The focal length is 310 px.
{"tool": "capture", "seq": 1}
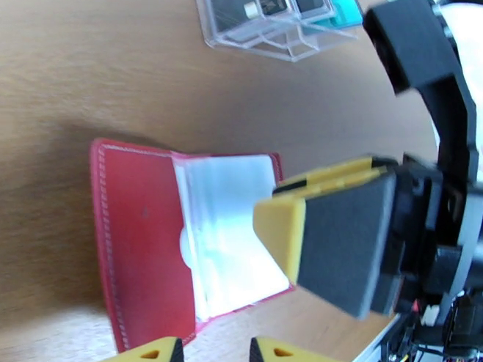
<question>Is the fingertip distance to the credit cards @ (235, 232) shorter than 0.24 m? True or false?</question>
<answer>true</answer>
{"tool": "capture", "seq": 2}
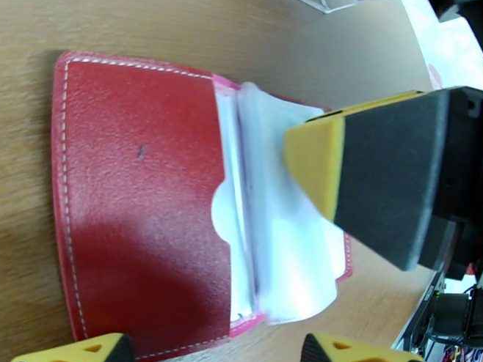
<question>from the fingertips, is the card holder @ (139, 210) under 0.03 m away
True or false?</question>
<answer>false</answer>
